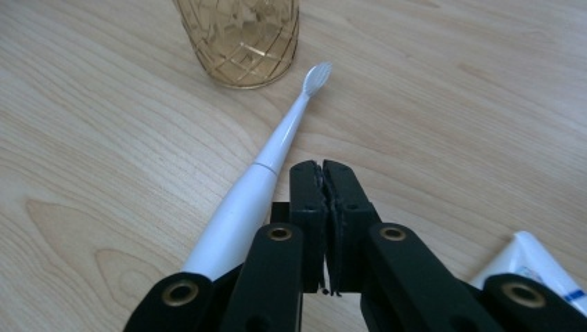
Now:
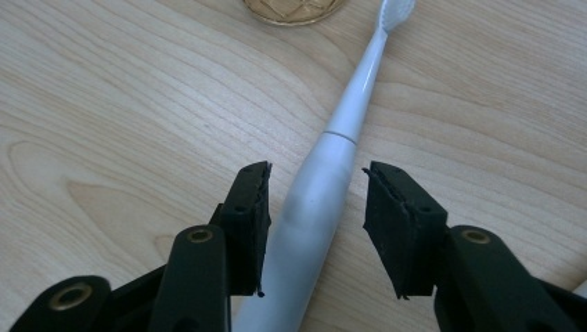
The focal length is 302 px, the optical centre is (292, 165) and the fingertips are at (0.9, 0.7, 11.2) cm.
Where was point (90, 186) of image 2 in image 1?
[47, 204]
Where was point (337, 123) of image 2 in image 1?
[263, 157]
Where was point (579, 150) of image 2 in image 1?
[456, 189]
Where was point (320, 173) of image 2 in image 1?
[244, 194]
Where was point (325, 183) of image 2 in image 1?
[247, 201]
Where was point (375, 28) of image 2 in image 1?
[301, 92]
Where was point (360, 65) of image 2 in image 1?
[286, 116]
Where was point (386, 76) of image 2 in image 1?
[310, 128]
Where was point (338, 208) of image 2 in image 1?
[255, 220]
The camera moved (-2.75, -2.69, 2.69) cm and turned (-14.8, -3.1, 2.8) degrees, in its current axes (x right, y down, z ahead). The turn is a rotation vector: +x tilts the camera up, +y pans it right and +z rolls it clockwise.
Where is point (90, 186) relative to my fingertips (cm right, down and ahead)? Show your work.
Match in image 1: (47, 204)
Lens distortion: small
With the camera's turn undone = (47, 204) rotated by (14.8, 3.1, -2.8) degrees = (74, 137)
Disparity in y = 137 − 186 = -49 px
Pixels from centre = 137 − 165 = -28 px
Depth = (focal length × move down − pixels from centre × move ahead) / disparity = (302 × (-2.69) − (-28) × 2.69) / (-49) = (-812.38 − (-75.32)) / (-49) = -737.06 / (-49) = 15.0 cm
Right of the camera = (x − centre x) × depth / focal length = (90 − 292) × 15.0 / 302 = -10.0 cm
Down from the camera = (y − centre y) × depth / focal length = (186 − 165) × 15.0 / 302 = 1.0 cm
From the fingertips = (right, down, depth) − fingertips = (-10.0, 1.0, 15.0) − (0.9, 0.7, 11.2) = (-10.9, 0.3, 3.8) cm
Between the fingers? no
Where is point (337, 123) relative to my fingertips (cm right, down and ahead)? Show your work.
Match in image 1: (263, 157)
Lens distortion: small
With the camera's turn undone = (263, 157) rotated by (14.8, 3.1, -2.8) degrees = (276, 78)
Disparity in x = 276 − 337 = -61 px
Pixels from centre = 276 − 292 = -16 px
Depth = (focal length × move right − pixels from centre × move ahead) / disparity = (302 × (-2.75) − (-16) × 2.69) / (-61) = (-830.5 − (-43.04)) / (-61) = -787.46 / (-61) = 12.9 cm
Right of the camera = (x − centre x) × depth / focal length = (337 − 292) × 12.9 / 302 = 1.9 cm
Down from the camera = (y − centre y) × depth / focal length = (123 − 165) × 12.9 / 302 = -1.8 cm
From the fingertips = (right, down, depth) − fingertips = (1.9, -1.8, 12.9) − (0.9, 0.7, 11.2) = (1.0, -2.5, 1.7) cm
Between the fingers? no
